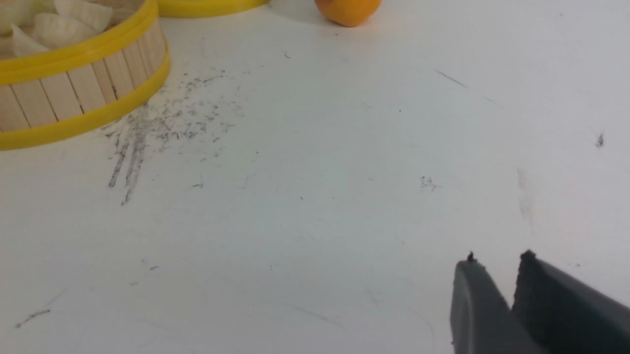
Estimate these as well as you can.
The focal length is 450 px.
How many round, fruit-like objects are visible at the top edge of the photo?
One

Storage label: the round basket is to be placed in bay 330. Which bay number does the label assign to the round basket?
Bay 330

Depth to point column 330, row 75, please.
42.8 centimeters

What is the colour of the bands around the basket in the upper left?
The bands around the basket are yellow.

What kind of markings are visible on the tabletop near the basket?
Dark scuffs and scratches

